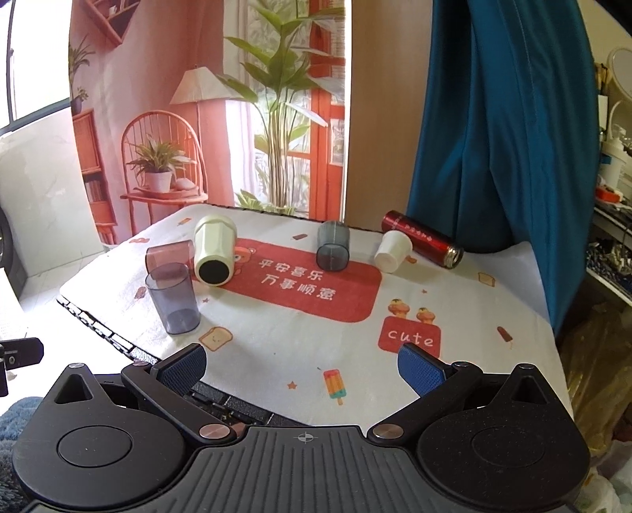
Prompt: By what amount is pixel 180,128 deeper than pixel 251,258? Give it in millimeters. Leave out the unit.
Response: 284

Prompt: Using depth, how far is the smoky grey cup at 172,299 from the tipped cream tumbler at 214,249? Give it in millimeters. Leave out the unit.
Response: 140

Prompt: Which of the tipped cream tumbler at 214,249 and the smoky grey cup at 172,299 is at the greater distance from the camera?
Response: tipped cream tumbler

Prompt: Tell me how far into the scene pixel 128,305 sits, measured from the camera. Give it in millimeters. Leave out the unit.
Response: 466

